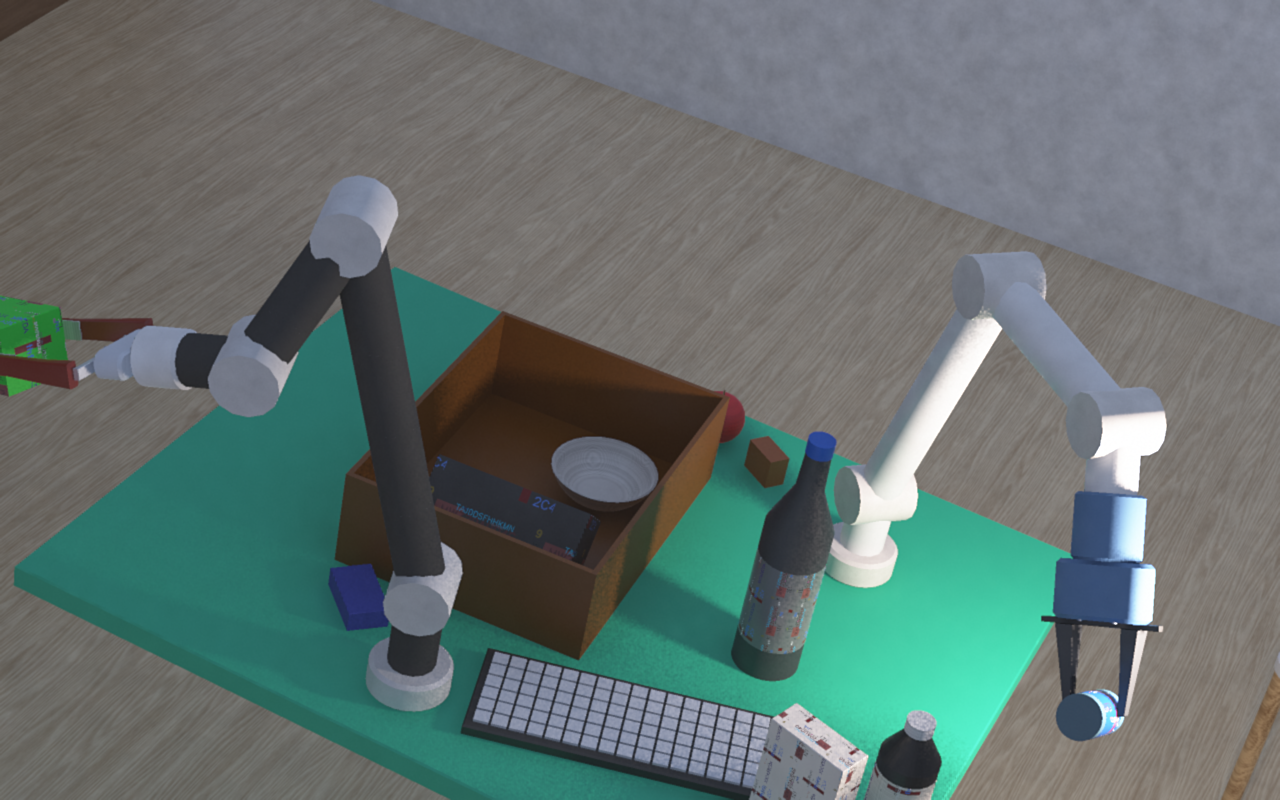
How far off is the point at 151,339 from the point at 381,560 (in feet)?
1.59

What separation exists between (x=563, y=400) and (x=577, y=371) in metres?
0.05

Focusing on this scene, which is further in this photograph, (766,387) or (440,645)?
(766,387)

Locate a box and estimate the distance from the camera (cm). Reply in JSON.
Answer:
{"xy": [512, 510], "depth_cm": 277.3}

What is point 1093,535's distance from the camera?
243.6 centimetres

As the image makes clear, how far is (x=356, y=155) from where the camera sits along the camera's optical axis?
17.590 feet

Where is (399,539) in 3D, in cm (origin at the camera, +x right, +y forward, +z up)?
(-23.9, 247.8, -13.9)

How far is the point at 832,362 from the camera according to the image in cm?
501.4

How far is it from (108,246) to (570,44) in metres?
1.38

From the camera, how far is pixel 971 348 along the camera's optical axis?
2.61 m

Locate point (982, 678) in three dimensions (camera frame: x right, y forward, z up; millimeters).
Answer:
(383, 2788, -312)

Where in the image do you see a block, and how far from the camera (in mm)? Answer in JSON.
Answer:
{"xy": [766, 462], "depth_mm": 3000}

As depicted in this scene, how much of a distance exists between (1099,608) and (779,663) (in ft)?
1.35

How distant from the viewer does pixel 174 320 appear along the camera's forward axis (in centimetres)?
473.5

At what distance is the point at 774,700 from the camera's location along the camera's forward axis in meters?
2.70

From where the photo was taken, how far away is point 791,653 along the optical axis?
2.71 metres

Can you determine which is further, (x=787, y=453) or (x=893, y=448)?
(x=787, y=453)

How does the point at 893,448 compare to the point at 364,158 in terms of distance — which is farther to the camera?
the point at 364,158

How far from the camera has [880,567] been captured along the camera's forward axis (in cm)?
287.1
